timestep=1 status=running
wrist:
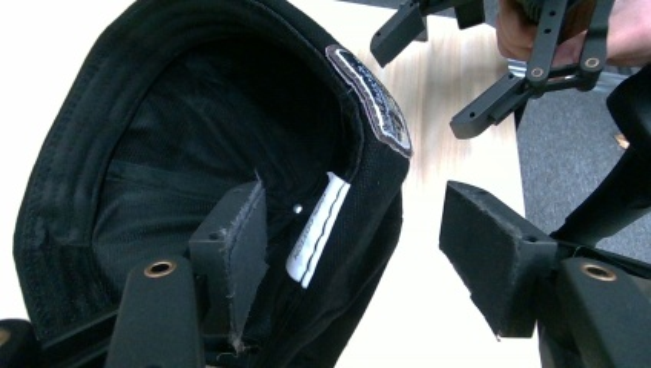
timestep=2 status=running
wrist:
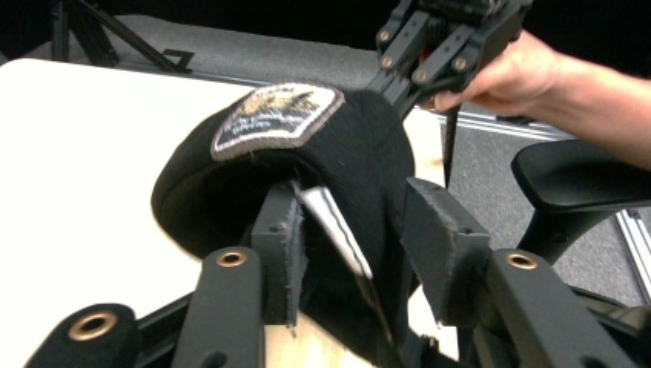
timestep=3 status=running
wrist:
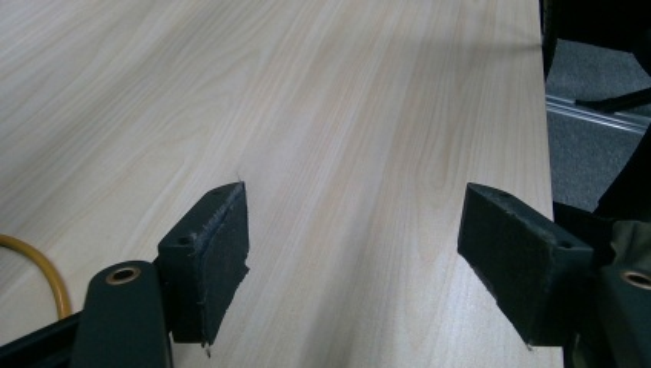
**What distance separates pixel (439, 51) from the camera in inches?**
12

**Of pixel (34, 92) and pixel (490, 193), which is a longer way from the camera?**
pixel (34, 92)

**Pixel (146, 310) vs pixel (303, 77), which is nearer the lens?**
pixel (146, 310)

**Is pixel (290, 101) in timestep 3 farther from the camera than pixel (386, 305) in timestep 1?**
yes

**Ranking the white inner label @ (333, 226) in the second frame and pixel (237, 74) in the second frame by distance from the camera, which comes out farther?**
pixel (237, 74) in the second frame

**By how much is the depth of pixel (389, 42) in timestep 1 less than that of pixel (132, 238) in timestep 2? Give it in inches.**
4

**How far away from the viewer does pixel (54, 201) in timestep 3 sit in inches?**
8

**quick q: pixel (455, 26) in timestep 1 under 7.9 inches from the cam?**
no

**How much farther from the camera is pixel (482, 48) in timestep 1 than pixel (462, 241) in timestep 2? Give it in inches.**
9

